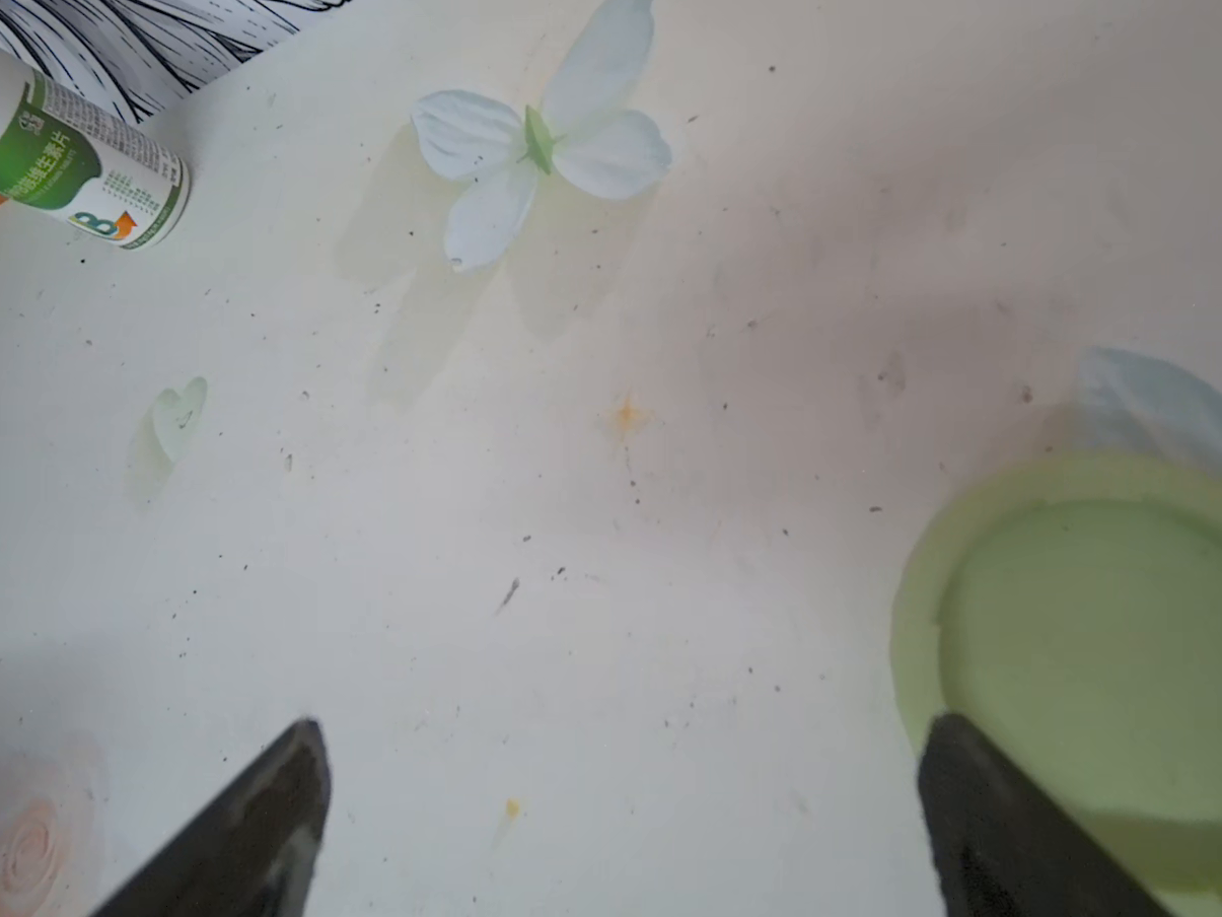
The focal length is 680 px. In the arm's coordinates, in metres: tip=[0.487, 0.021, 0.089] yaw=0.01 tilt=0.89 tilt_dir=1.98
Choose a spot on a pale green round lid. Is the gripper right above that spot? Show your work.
Pale green round lid: at (1152, 638)
Spot straight below the gripper: (769, 694)
Offset right in the image ≈ 0.077 m
Offset up in the image ≈ 0.014 m
Image right, in the arm's axes = (cos(yaw), sin(yaw)) = (cos(0.01), sin(0.01)) = (1.000, 0.010)
Image up, in the arm's axes = (-sin(yaw), cos(yaw)) = (-0.010, 1.000)
Move = offset right × image right + offset up × image up = 0.077 × (1.000, 0.010) + 0.014 × (-0.010, 1.000) = (0.077, 0.015) m
New position = tip + move = (0.487, 0.021) + (0.077, 0.015) = (0.564, 0.036) m
Length of the move = √(0.077² + 0.015²) = 0.078 m
Lined up (within 0.02 m)? 0.078 ≥ 0.02, so no
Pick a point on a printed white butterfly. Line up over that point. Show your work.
Printed white butterfly: at (584, 139)
Spot straight below the gripper: (769, 694)
Offset right in the image ≈ -0.054 m
Offset up in the image ≈ 0.162 m
Image right, in the arm's axes = (cos(yaw), sin(yaw)) = (cos(0.01), sin(0.01)) = (1.000, 0.010)
Image up, in the arm's axes = (-sin(yaw), cos(yaw)) = (-0.010, 1.000)
Move = offset right × image right + offset up × image up = -0.054 × (1.000, 0.010) + 0.162 × (-0.010, 1.000) = (-0.056, 0.161) m
New position = tip + move = (0.487, 0.021) + (-0.056, 0.161) = (0.431, 0.182) m
Length of the move = √((-0.056)² + 0.161²) = 0.170 m
Lined up already (within 0.02 m)? 0.170 ≥ 0.02, so no
